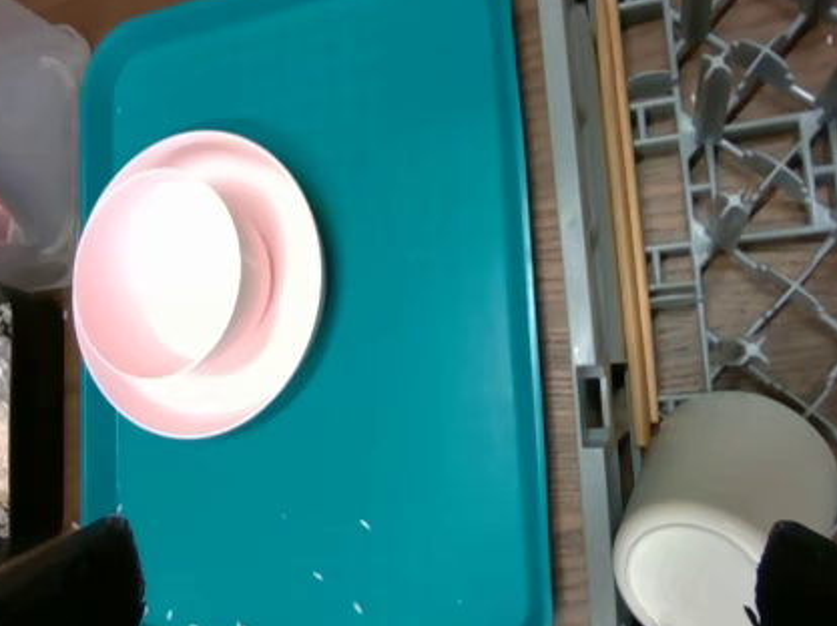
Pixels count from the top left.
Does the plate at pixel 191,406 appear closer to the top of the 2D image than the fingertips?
yes
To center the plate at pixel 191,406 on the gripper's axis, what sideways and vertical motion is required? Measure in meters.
0.155 m to the left; 0.141 m down
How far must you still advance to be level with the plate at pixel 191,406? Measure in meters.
0.262 m
